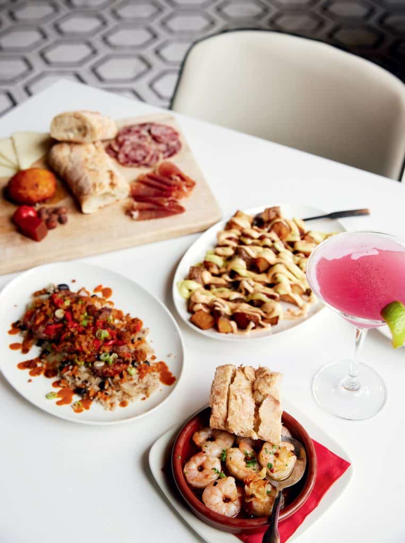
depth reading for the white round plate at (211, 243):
1.21 m
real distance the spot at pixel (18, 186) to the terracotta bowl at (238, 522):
0.60 m
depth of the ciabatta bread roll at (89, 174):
1.28 m
